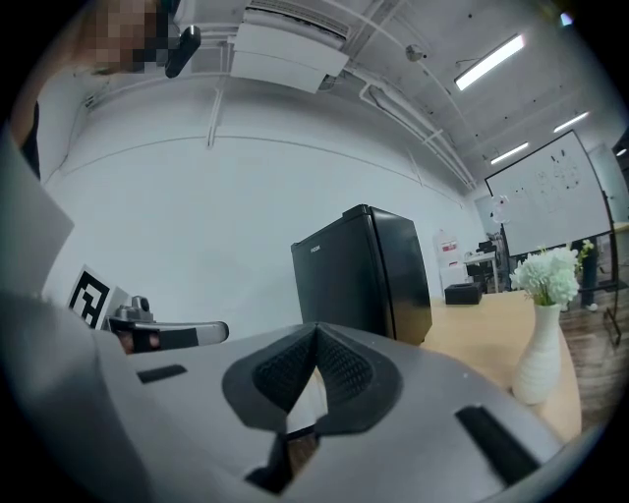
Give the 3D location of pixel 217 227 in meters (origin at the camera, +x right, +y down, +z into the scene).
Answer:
(-0.549, -0.130, 0.721)

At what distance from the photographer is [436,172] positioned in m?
2.65

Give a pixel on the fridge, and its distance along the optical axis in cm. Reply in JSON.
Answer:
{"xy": [359, 270], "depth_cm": 36.7}

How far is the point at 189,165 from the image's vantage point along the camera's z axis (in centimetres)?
69.9

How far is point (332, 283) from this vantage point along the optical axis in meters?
0.45

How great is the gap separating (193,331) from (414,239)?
660 millimetres

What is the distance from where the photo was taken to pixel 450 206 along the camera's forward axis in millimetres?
2484

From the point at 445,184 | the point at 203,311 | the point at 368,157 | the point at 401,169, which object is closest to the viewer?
the point at 203,311

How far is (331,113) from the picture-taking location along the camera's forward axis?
1.46 m

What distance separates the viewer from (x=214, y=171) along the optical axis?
0.77 metres

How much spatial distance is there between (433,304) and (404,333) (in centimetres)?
71.4

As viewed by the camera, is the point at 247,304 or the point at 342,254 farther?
the point at 247,304

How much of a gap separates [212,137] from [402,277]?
4.618 feet

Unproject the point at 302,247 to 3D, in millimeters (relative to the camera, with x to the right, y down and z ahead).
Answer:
(-61, -16, 583)

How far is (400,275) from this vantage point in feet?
1.25

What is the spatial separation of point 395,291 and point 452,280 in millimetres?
1860

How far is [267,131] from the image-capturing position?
3.286 feet

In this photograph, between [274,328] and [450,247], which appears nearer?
[274,328]
